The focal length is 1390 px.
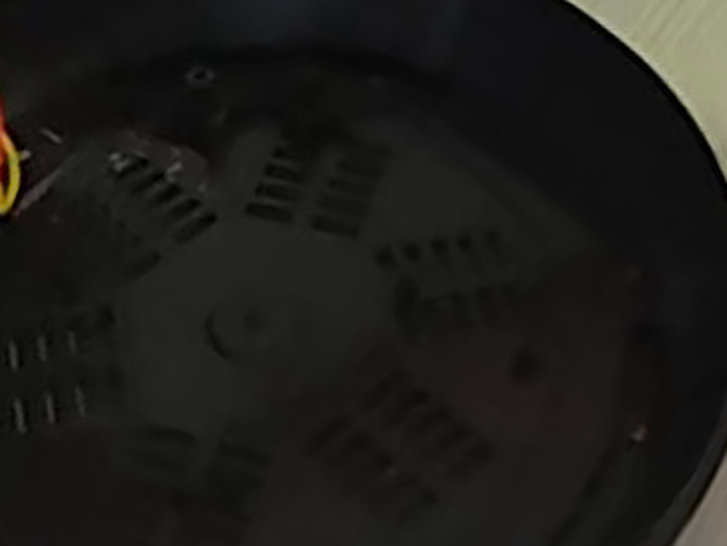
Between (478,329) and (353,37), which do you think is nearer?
(478,329)

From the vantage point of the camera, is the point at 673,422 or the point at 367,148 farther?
the point at 367,148

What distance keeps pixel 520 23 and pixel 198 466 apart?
0.567 ft

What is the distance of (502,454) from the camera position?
360 millimetres

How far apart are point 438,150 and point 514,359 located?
7.9 cm

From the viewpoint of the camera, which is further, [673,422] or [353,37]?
[353,37]

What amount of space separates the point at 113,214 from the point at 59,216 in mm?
16

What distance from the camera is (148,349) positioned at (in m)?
0.381

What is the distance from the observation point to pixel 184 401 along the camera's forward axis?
0.369 metres

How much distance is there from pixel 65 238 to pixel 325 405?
0.317 ft

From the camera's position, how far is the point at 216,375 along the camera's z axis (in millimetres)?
372

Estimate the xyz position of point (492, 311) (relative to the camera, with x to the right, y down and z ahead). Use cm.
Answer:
(3.6, 1.1, 38.8)

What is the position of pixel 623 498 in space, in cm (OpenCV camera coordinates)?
(6.7, 5.8, 35.1)

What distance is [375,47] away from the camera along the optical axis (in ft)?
1.456

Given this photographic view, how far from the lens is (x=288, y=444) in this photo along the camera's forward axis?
0.360m

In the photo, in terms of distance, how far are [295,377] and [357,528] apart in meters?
0.048

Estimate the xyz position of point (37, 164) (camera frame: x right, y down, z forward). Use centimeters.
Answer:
(-9.7, -3.3, 42.7)

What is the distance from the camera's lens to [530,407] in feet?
1.210

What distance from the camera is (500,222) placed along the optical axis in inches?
16.05

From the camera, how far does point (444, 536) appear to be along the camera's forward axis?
1.124ft

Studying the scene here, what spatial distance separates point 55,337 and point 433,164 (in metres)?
0.121
